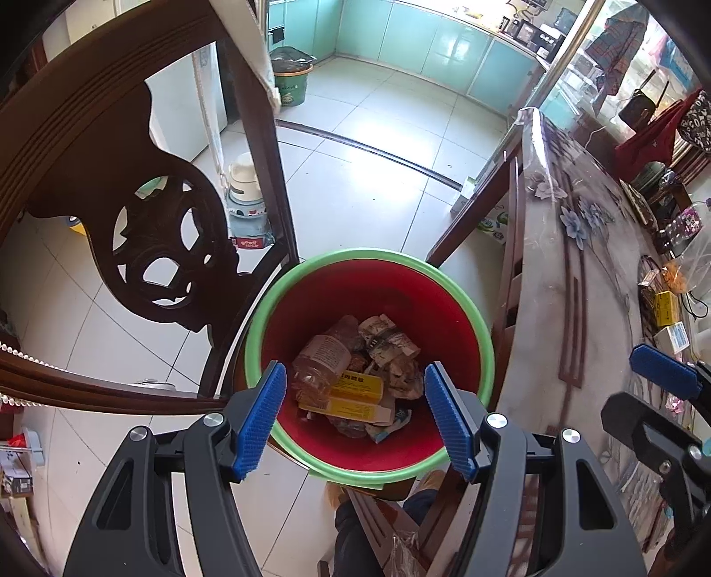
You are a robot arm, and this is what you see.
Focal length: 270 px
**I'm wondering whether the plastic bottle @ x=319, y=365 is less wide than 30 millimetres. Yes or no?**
no

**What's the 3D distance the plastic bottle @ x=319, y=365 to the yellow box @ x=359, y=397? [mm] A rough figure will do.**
93 millimetres

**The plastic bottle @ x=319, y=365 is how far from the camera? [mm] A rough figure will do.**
331 millimetres.

